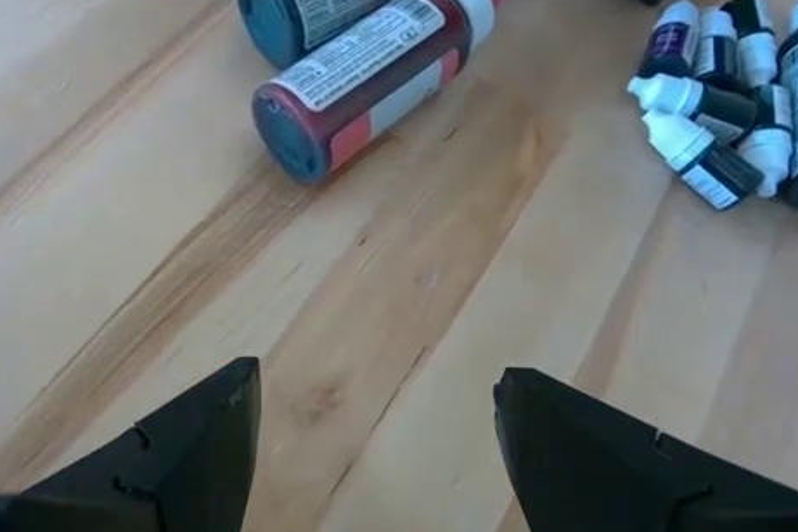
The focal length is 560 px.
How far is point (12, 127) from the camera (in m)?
0.18
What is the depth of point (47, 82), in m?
0.19
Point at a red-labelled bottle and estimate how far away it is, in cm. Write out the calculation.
Pixel: (353, 87)
Opposite edges: (356, 25), (418, 104)
Apparent size = √((418 - 356)² + (104 - 25)²) = 100 px
Physical size ≈ 3.3 cm
Distance = focal length · physical size / apparent size = 560 · 3.3 / 100 = 18.5 cm
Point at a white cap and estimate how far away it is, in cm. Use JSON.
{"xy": [669, 96], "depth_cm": 22.1}
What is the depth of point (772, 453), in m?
0.19
